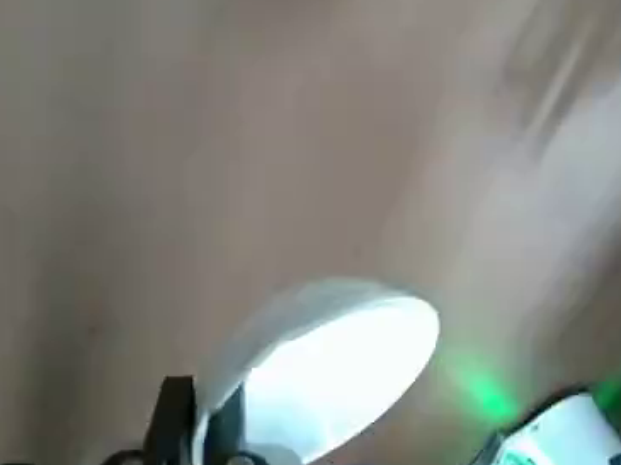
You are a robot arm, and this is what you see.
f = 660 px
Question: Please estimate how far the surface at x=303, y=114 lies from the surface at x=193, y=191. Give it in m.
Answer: 0.083 m

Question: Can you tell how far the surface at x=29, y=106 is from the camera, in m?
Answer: 0.316 m

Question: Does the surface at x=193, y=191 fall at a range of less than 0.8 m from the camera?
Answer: yes

